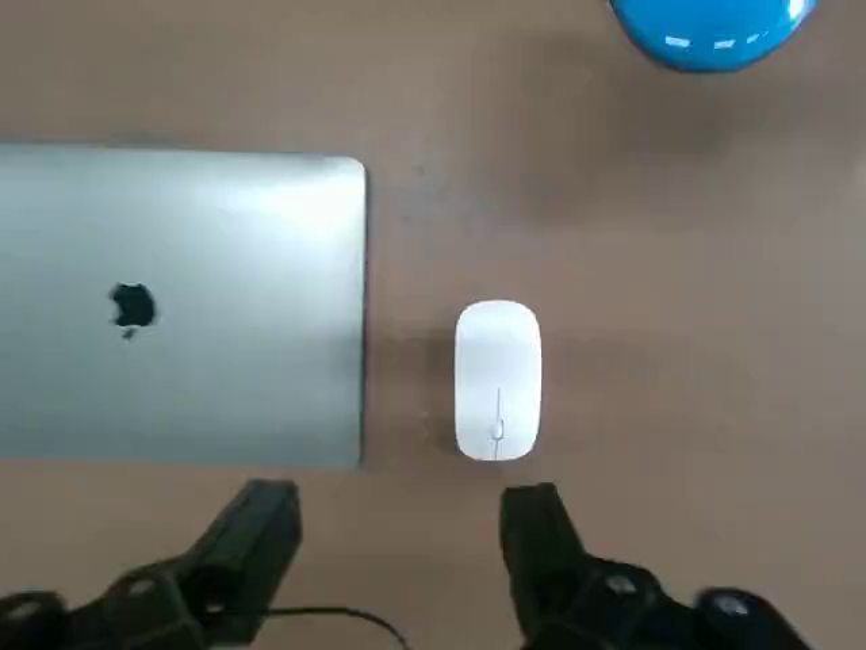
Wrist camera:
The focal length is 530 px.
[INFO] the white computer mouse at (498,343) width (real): 2 in
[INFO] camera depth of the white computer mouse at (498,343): 14 in
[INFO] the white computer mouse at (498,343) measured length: 4 in
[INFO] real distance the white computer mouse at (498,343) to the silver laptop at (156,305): 9 in
